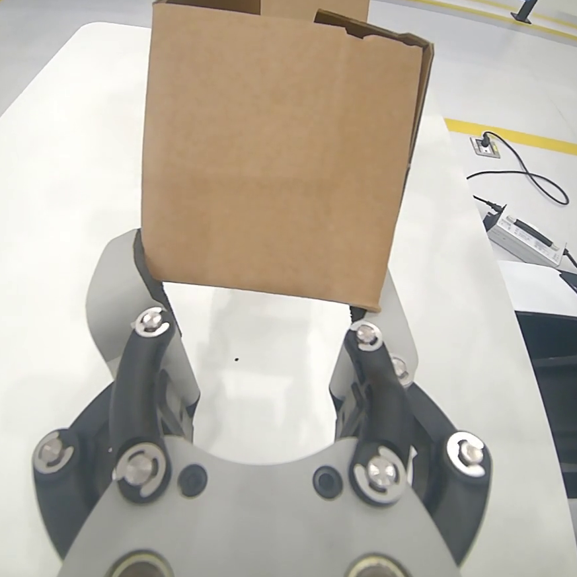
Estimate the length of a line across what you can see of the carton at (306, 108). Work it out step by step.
Real size: about 8.0 cm
Endpoints: (147, 86), (418, 124)
Size in the image = sqrt((418 - 147)^2 + (124 - 86)^2) = 274 px
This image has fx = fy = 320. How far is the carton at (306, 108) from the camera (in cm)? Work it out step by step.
Distance = focal length * real size / size in the image = 320 * 8.0 / 274 = 9.3 cm
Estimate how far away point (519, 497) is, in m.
0.223
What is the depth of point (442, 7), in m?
2.261
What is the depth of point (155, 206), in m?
0.099
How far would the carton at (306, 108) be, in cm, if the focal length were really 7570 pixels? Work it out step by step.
Distance = focal length * real size / size in the image = 7570 * 8.0 / 274 = 221.0 cm
